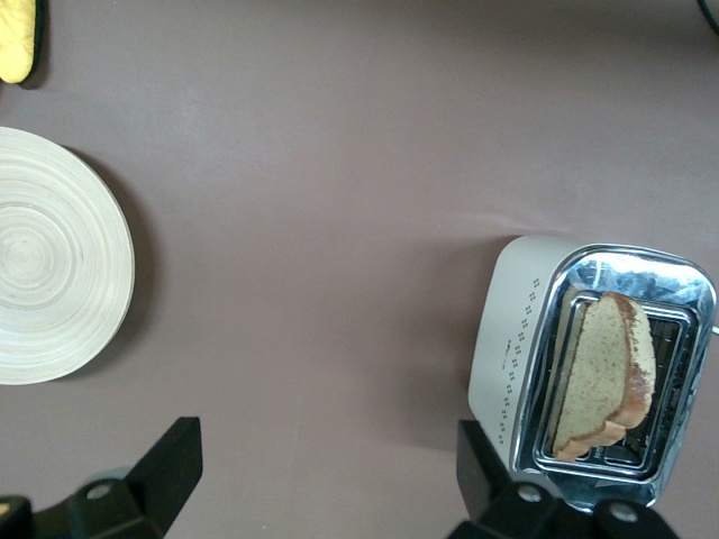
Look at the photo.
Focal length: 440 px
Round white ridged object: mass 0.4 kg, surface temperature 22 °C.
Query: Which of the toaster at (510, 349) and the surface at (272, 268) is the camera farther from?
Result: The surface at (272, 268)
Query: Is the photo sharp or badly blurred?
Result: Fairly sharp.
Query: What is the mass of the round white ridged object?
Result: 0.4 kg
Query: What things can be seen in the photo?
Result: A toaster, bread, a round white plate or mat, part of a yellow object, and black gripper fingers.
Query: the surface at (380, 347) further than 130 cm from cam
(Y/N)
Result: N
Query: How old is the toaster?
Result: Can't tell from the photo.
